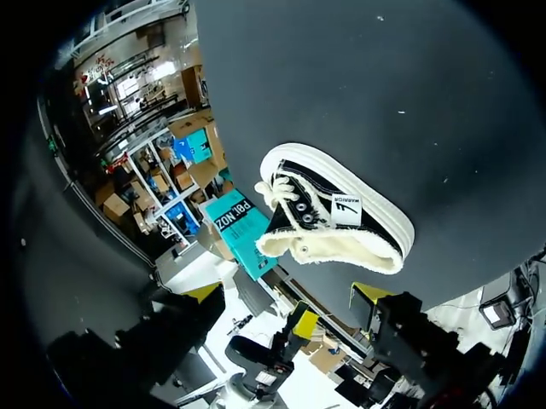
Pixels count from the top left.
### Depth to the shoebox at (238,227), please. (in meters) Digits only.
0.56

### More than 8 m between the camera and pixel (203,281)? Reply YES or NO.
NO.

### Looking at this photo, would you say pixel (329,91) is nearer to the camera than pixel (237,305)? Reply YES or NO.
YES.

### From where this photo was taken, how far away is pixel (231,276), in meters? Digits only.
3.31

